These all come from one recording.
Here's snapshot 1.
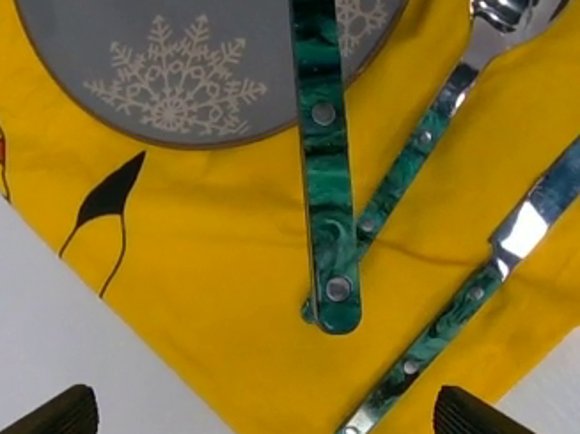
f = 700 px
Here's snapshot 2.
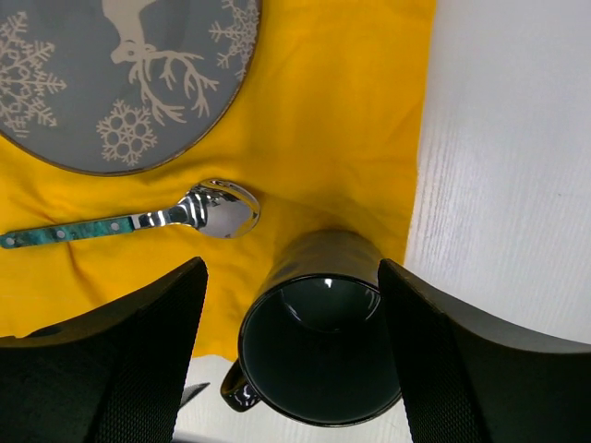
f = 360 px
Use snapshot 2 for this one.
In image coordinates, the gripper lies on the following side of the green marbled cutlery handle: right.
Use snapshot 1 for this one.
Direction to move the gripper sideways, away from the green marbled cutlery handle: left.
